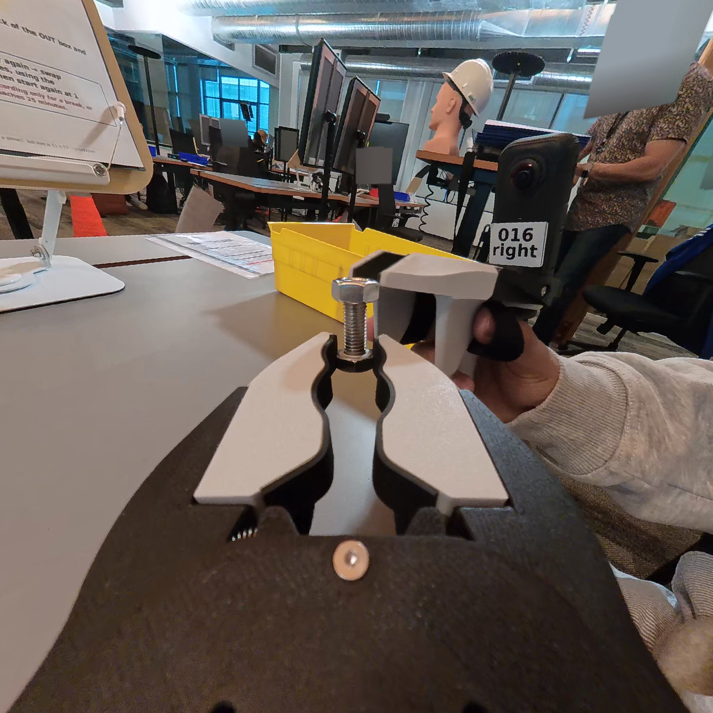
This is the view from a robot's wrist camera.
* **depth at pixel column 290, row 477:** 7 cm
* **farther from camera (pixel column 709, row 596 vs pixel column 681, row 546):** pixel column 681, row 546
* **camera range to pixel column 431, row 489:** 6 cm
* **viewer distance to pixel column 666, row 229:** 461 cm
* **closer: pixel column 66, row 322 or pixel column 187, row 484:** pixel column 187, row 484
